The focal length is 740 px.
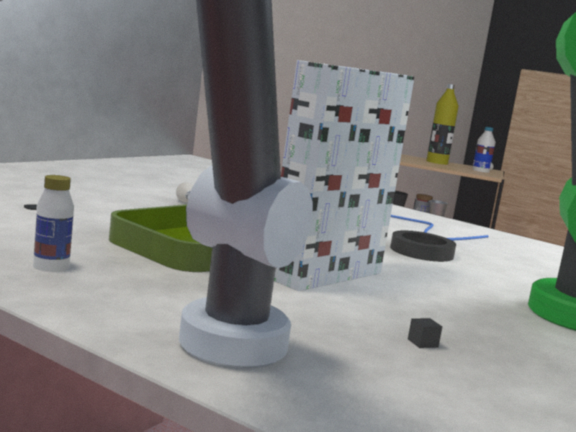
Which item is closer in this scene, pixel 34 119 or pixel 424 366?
pixel 424 366

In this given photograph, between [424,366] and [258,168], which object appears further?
[424,366]

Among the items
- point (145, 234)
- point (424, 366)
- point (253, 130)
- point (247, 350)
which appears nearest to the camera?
point (253, 130)

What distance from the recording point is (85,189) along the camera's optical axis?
1354mm

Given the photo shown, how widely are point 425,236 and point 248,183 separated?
0.673 metres

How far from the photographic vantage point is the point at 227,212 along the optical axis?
0.670 metres

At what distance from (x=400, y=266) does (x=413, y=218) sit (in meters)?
0.409

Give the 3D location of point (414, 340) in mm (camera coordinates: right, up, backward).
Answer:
(138, -137, -809)

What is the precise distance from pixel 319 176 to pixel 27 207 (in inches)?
20.04

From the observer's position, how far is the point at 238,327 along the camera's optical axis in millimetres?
691

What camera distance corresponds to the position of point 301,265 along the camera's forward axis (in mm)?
930

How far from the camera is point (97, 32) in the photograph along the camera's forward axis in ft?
5.296

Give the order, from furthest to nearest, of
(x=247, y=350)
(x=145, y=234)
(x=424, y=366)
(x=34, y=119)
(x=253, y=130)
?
(x=34, y=119)
(x=145, y=234)
(x=424, y=366)
(x=247, y=350)
(x=253, y=130)

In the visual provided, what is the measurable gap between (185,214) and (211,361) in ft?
1.666

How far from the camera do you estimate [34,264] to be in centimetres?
88.3

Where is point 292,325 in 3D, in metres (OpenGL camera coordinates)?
(0.005, -0.121, -0.814)

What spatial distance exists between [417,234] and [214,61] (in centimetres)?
73.4

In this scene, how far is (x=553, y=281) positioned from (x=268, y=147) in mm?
556

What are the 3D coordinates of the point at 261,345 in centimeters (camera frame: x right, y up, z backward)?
(-2.4, -12.0, -68.4)

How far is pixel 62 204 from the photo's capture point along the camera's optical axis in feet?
2.844

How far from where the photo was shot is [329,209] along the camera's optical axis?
0.943 meters

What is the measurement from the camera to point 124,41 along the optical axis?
5.526 feet
